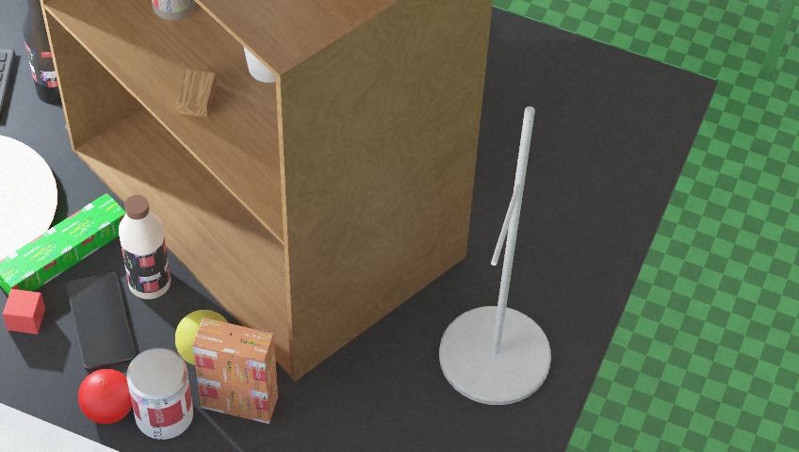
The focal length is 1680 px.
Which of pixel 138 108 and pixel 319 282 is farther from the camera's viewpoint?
pixel 138 108

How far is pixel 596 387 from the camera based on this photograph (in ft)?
10.377

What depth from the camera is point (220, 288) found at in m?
2.256

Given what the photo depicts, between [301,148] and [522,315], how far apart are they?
0.546 m

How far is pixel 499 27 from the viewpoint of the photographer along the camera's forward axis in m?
2.551

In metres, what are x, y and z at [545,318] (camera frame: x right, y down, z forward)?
(0.195, 0.124, 2.251)

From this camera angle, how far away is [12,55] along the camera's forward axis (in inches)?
97.51

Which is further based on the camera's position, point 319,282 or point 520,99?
point 520,99

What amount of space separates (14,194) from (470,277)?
0.645 metres

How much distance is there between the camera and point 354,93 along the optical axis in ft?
5.940

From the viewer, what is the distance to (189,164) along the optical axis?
2.375 metres

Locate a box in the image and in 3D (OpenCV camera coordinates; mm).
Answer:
(61, 246), at (-453, 27, 2252)

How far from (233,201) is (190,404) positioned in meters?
0.344

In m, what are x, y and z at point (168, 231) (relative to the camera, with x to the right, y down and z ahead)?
(-0.318, 0.007, 2.308)

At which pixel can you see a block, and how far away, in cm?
(196, 93), 203.1 cm

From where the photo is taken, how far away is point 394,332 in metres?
2.232

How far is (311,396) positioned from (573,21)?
1739 mm

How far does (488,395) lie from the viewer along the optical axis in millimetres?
2164

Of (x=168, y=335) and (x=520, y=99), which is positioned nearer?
(x=168, y=335)
